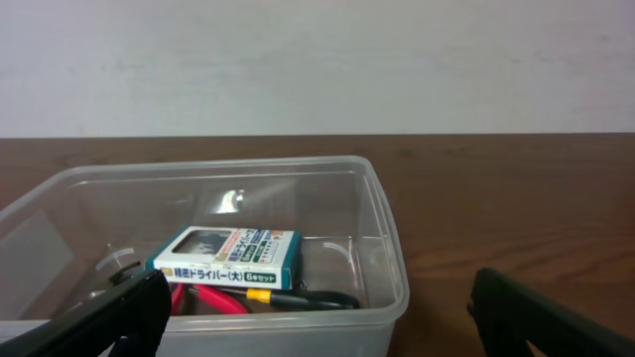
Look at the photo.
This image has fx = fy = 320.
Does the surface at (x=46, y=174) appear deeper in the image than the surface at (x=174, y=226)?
Yes
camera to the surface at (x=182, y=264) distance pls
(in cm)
That's 28.5 centimetres.
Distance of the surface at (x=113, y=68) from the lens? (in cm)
58.7 centimetres or so.
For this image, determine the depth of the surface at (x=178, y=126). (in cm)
The depth is 63.6 centimetres.
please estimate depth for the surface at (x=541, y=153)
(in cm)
About 52.2 centimetres.
